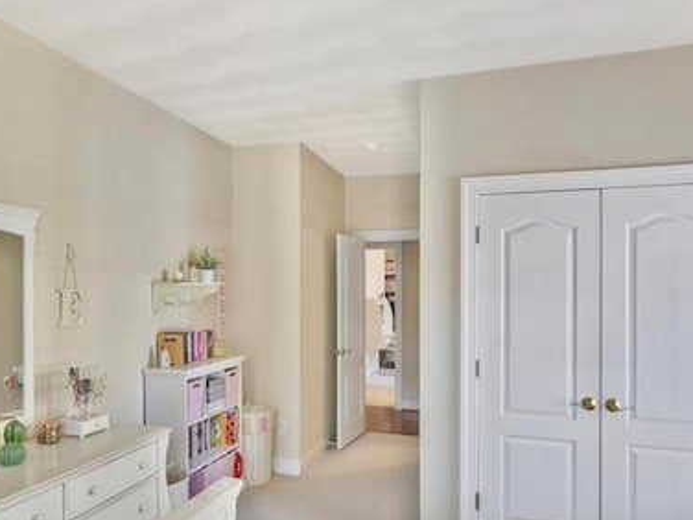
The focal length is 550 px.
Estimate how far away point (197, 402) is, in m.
3.553
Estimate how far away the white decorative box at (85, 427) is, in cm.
261.3
